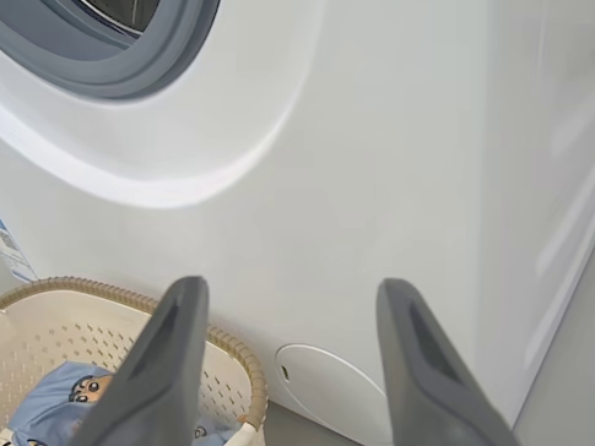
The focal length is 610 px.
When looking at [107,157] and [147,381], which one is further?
[107,157]

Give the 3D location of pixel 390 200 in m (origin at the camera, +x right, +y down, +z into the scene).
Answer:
(0.046, -0.011, 0.303)

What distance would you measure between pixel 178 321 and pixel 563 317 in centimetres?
55.1

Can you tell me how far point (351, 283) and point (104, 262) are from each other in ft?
0.897

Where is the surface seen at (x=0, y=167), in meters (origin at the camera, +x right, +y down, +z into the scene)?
(-0.274, -0.052, 0.546)

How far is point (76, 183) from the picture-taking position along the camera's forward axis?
1.583ft

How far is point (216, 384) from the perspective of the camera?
44.6cm

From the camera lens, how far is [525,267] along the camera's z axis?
14.47 inches

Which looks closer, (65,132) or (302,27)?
(302,27)

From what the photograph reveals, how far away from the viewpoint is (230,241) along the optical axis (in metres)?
0.402

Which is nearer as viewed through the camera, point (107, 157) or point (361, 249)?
point (361, 249)

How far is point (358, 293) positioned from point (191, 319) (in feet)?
0.881

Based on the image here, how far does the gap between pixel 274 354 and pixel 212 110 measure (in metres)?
0.196

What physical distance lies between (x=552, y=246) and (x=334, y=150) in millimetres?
210

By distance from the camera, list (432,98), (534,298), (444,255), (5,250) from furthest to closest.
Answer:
(5,250) → (534,298) → (444,255) → (432,98)

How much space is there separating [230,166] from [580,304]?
39.6cm

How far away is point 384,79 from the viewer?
265 mm

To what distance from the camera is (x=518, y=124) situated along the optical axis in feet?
0.907

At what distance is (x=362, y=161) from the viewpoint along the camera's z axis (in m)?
0.299

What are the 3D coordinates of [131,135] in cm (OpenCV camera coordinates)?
(-12.0, -6.3, 43.1)

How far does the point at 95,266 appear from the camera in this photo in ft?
1.829

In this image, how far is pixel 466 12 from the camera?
0.229 metres

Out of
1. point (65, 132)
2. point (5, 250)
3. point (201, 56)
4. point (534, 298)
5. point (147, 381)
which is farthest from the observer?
point (5, 250)
